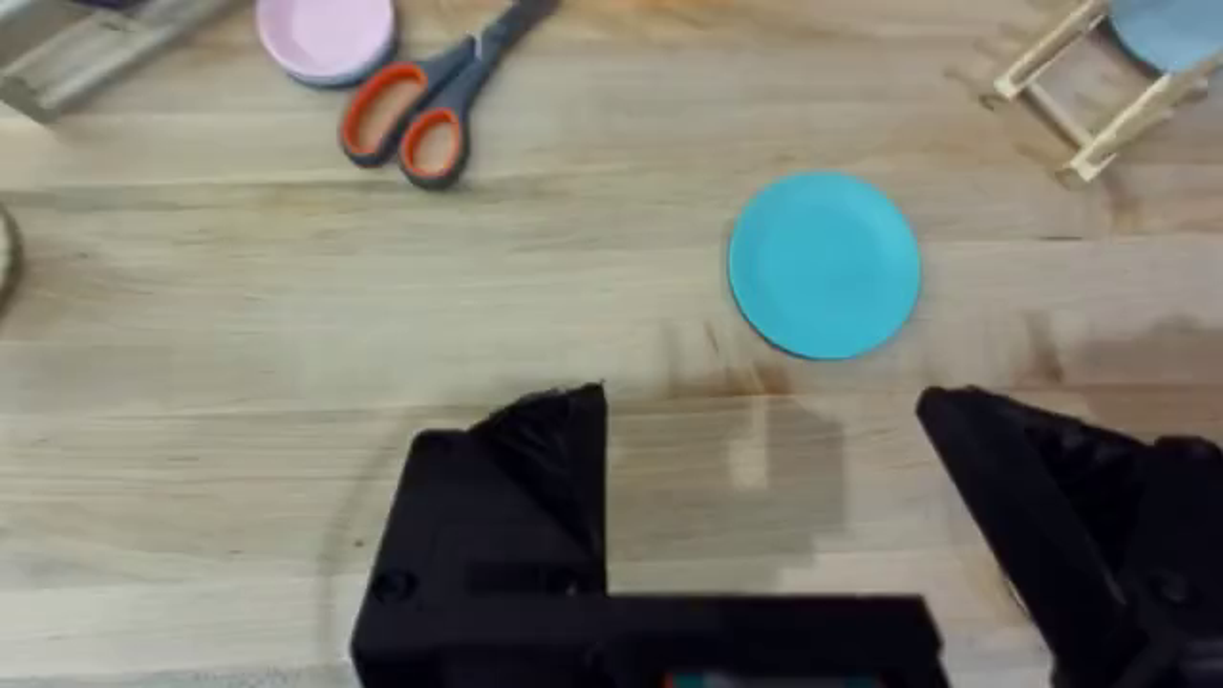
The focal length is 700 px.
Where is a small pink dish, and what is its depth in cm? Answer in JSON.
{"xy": [327, 31], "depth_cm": 42.3}
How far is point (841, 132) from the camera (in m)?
0.436
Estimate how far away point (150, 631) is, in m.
0.378
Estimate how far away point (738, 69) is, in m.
0.440
